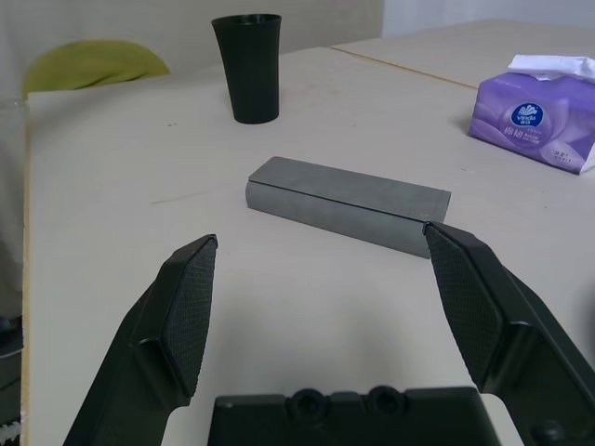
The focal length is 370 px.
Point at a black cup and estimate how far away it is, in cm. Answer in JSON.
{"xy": [246, 37], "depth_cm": 41.3}
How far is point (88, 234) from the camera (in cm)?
30.1
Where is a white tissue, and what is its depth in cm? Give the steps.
Pixel: (542, 67)
Edges: (551, 79), (552, 56)
Size in pixels = sqrt((552 - 551)^2 + (79 - 56)^2) = 23 px
True size: about 2.3 cm
Distance from the camera = focal length * true size / size in pixels = 370 * 2.3 / 23 = 37.0 cm
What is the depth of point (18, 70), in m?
0.91
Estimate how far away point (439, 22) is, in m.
1.25
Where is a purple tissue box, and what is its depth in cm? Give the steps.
Pixel: (542, 120)
Edges: (527, 156), (551, 81)
Size in pixels = sqrt((551 - 527)^2 + (156 - 81)^2) = 79 px
True size: about 7.4 cm
Distance from the camera = focal length * true size / size in pixels = 370 * 7.4 / 79 = 34.7 cm
